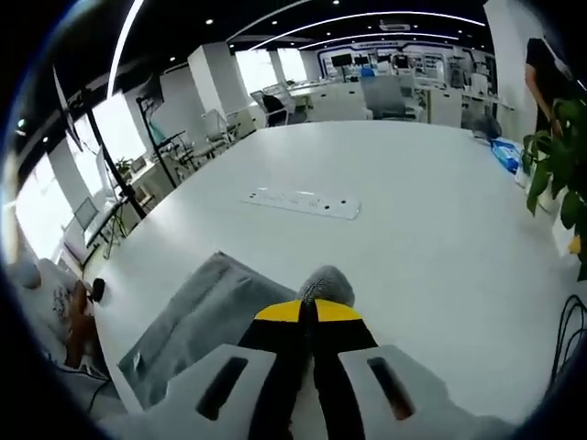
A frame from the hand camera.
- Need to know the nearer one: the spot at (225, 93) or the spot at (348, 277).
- the spot at (348, 277)
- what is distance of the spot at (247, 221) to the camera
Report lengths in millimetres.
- 399 mm or so.
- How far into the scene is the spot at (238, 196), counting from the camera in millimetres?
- Its depth is about 490 mm.
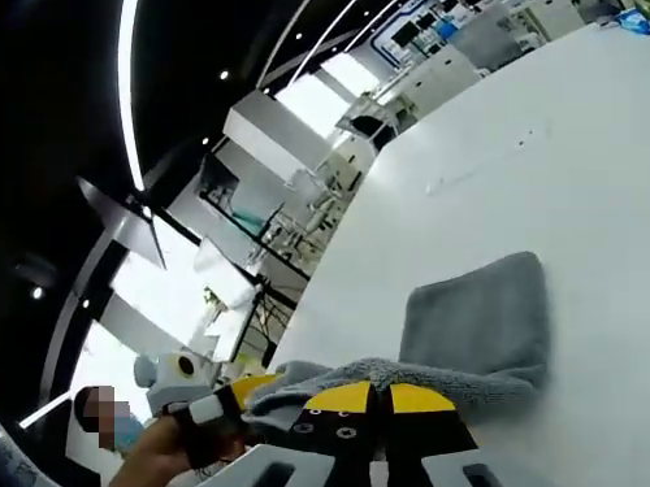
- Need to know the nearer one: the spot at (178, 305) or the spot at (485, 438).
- the spot at (485, 438)
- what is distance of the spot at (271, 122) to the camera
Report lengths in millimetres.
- 4441 mm or so.
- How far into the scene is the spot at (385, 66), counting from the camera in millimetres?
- Its depth is about 6151 mm.
